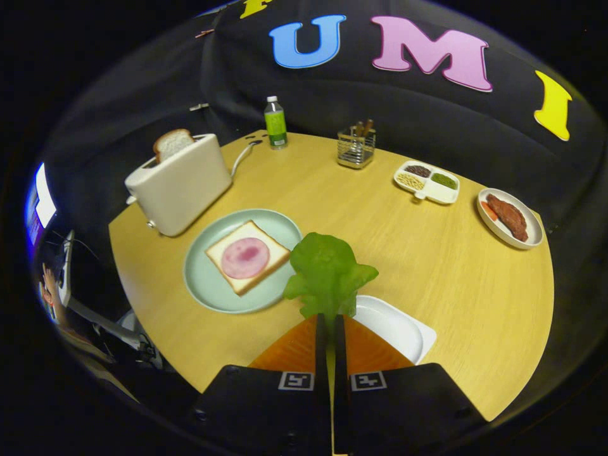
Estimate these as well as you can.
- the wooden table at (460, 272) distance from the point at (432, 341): 148 mm
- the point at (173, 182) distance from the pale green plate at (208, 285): 229 mm
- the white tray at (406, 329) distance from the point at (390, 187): 356 mm
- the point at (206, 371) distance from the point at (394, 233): 409 mm
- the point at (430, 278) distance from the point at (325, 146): 557 mm
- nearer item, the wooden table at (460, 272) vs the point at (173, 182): the wooden table at (460, 272)
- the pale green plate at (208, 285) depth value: 299 mm
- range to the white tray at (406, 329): 214 mm
